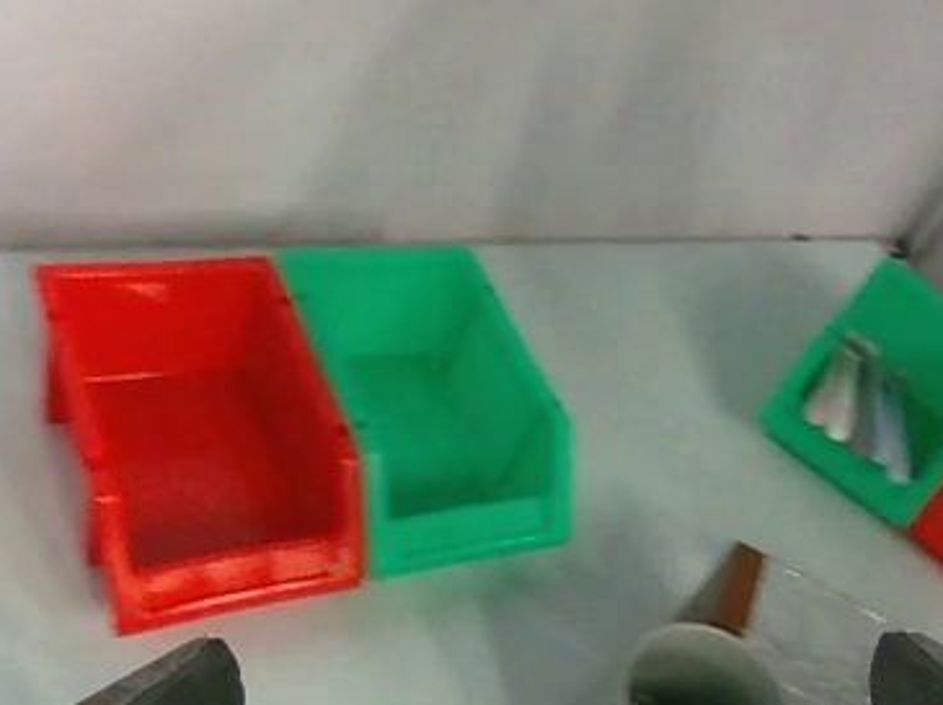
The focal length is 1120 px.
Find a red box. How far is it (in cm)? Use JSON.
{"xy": [187, 386], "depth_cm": 61.8}
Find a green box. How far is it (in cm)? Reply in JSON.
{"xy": [445, 393], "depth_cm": 68.2}
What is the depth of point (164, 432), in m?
0.59
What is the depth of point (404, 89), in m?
0.67
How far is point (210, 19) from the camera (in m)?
0.59
